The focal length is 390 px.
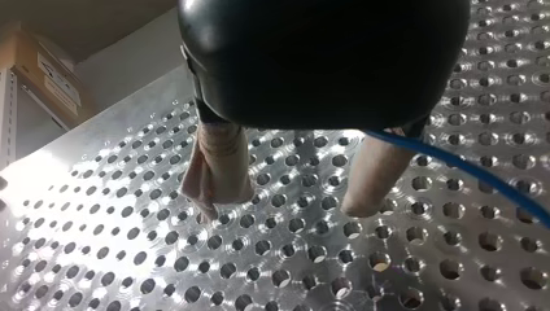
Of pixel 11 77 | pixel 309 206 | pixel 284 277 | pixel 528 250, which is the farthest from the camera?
pixel 11 77

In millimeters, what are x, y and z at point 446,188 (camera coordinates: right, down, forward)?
(77, 10, 182)

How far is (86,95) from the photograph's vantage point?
174.0 cm

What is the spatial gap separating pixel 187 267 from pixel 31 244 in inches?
4.92

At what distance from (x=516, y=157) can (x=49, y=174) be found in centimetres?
30.8

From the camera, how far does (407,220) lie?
177 mm

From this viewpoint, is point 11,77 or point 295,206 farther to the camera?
point 11,77

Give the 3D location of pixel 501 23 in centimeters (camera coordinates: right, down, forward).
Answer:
(13.6, -8.8, 24.2)

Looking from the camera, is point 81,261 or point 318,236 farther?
point 81,261

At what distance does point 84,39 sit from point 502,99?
7.867ft

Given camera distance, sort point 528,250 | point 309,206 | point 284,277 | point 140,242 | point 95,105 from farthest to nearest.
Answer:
point 95,105 → point 140,242 → point 309,206 → point 284,277 → point 528,250

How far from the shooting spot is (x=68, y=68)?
1903mm

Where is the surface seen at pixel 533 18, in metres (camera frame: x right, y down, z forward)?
(0.152, -0.089, 0.236)

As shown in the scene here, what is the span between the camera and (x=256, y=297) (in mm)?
178

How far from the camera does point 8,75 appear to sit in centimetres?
117.6

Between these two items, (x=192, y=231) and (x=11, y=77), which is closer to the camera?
(x=192, y=231)

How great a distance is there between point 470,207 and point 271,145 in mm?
116

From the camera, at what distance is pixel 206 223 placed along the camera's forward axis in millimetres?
216

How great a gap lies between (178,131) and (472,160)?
0.19m

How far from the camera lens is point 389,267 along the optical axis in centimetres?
16.6

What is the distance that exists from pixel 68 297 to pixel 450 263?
195mm

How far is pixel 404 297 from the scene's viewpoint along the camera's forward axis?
0.514 ft

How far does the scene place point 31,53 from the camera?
145.5 cm
